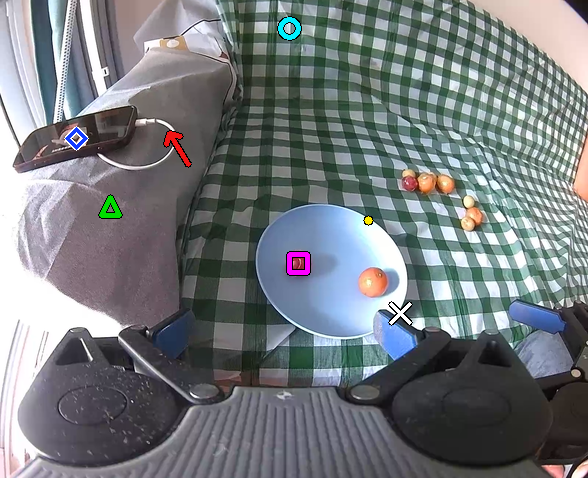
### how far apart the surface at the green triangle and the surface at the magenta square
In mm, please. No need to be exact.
216 mm.

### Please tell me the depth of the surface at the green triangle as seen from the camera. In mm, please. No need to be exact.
208 mm.

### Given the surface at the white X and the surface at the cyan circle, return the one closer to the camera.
The surface at the white X.

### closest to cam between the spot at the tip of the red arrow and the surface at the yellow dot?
The spot at the tip of the red arrow.

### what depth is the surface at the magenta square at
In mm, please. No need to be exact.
325 mm.

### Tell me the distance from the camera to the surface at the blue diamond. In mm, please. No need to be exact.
212 mm.

